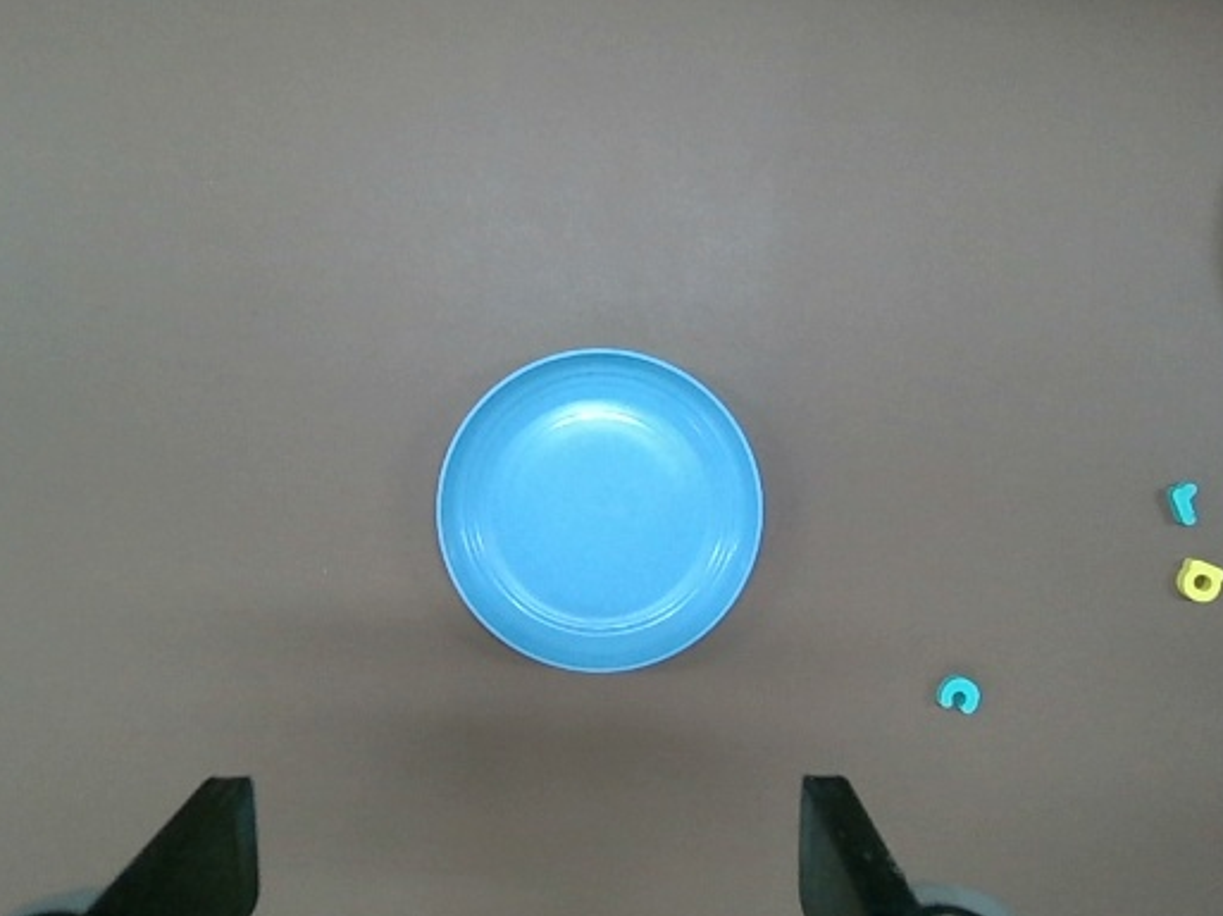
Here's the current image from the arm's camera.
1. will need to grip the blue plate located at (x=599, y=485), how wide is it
19.8 cm
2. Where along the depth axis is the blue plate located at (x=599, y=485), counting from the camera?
58.1 cm
